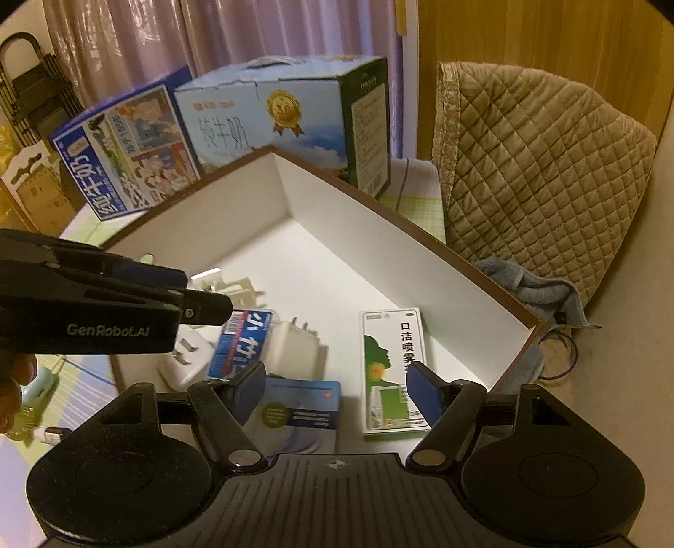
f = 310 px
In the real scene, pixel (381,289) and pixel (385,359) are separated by nine centimetres, point to point.
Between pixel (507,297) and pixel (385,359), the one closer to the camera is pixel (507,297).
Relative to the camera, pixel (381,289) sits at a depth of thirty-three centimetres.
